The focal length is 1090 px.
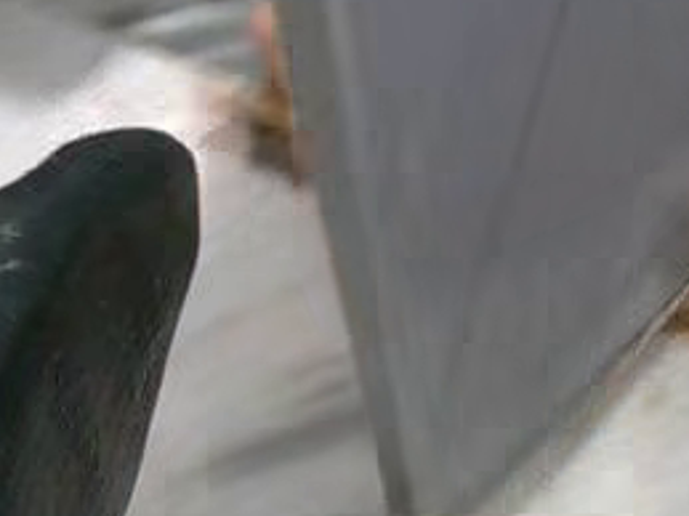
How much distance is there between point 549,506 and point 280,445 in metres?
0.214

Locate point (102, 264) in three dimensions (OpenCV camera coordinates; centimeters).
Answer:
(-1.7, 0.0, 8.0)

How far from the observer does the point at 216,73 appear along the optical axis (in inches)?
42.82

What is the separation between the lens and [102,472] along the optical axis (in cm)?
8.4

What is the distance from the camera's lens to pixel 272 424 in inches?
34.88

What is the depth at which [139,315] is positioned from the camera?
0.090 meters

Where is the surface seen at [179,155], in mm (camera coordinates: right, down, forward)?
(-15, -10, 102)

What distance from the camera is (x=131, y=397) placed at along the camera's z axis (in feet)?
0.296

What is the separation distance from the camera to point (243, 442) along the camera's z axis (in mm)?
883

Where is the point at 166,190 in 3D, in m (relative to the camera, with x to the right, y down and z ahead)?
(-0.015, -0.006, 0.096)

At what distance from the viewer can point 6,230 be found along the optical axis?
0.251 ft

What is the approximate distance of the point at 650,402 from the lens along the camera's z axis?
33.25 inches

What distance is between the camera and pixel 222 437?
887 mm
